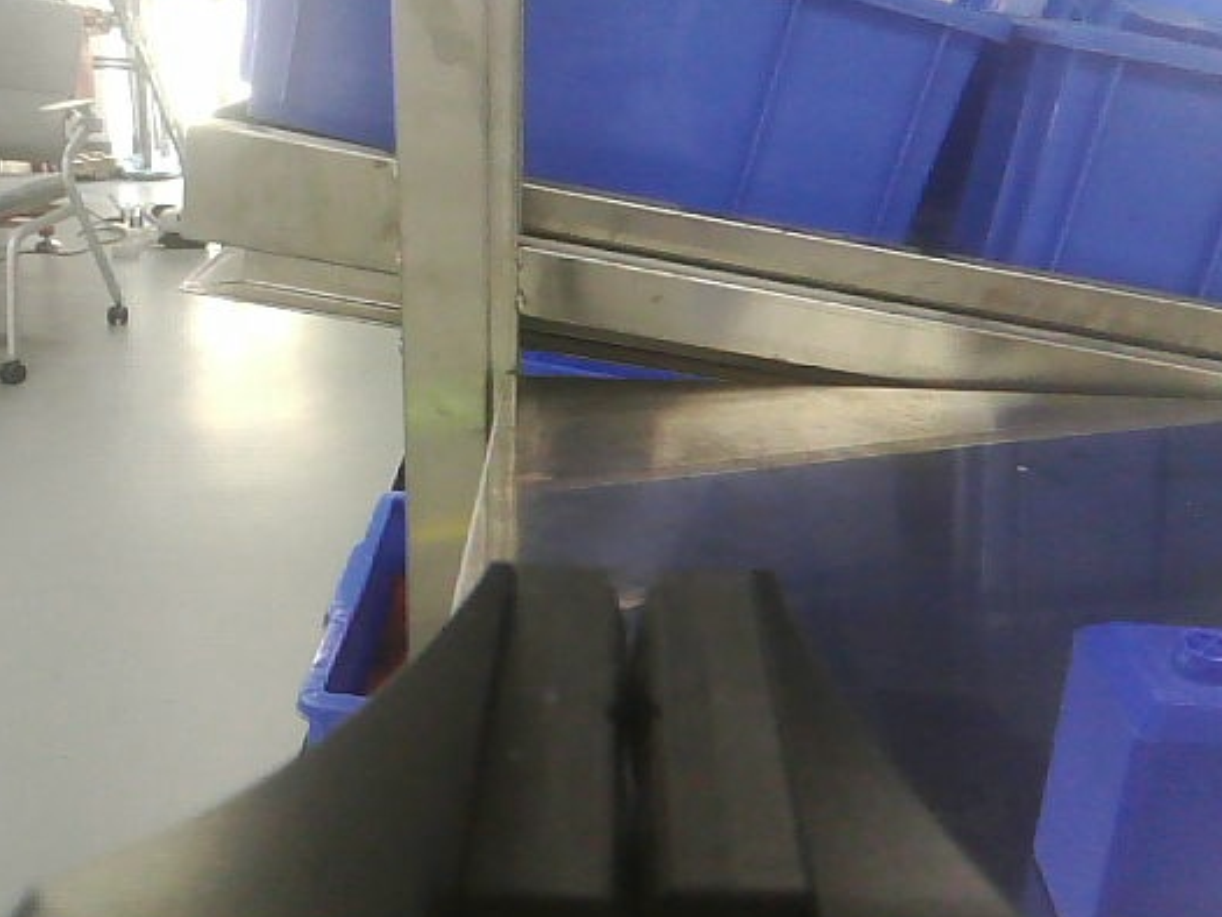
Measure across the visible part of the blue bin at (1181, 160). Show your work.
Actual span ≈ 14.4 cm
Edge pixels: (1158, 286), (1202, 48)
Apparent span = √((1202 − 1158)² + (286 − 48)²) = 242 px
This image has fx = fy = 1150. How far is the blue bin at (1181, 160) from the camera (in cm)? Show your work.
Depth = focal length × actual span / apparent span = 1150 × 14.4 / 242 = 68.4 cm
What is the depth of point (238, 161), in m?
0.649
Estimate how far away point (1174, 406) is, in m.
0.660
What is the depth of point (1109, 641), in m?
0.278
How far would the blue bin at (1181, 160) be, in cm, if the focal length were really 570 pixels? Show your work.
Depth = focal length × actual span / apparent span = 570 × 14.4 / 242 = 33.9 cm
